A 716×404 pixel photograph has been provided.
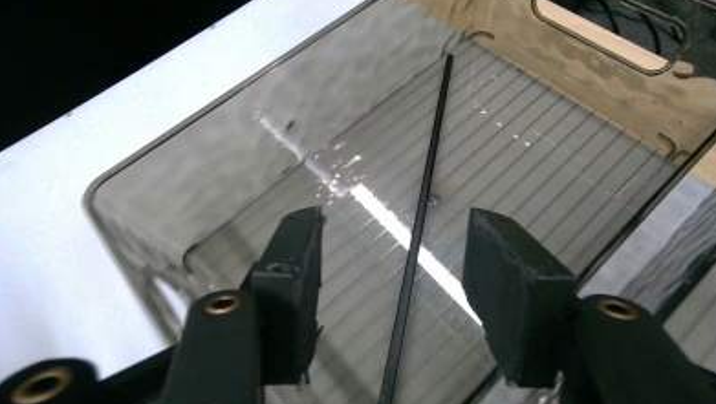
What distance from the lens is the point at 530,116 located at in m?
0.25

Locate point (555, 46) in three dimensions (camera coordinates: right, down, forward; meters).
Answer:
(0.123, -0.097, 0.249)

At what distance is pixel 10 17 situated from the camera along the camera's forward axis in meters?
0.31

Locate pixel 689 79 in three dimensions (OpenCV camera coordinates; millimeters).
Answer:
(168, -62, 203)

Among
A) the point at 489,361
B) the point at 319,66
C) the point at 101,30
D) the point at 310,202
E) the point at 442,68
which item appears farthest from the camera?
the point at 101,30

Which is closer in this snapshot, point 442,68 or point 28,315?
point 28,315

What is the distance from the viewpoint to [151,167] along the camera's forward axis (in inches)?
6.86

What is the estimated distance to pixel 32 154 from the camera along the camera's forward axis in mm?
272

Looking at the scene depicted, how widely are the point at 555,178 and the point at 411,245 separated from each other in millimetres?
93

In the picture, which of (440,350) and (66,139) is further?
(66,139)

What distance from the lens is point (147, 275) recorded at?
0.15 m

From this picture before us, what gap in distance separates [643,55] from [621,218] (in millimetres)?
89

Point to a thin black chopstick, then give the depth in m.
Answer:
(416, 251), 0.211 m

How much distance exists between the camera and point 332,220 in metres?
0.23

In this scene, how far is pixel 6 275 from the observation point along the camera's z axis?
230 mm

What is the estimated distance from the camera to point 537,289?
0.223ft

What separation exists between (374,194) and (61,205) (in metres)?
0.20

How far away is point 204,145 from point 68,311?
0.417 ft
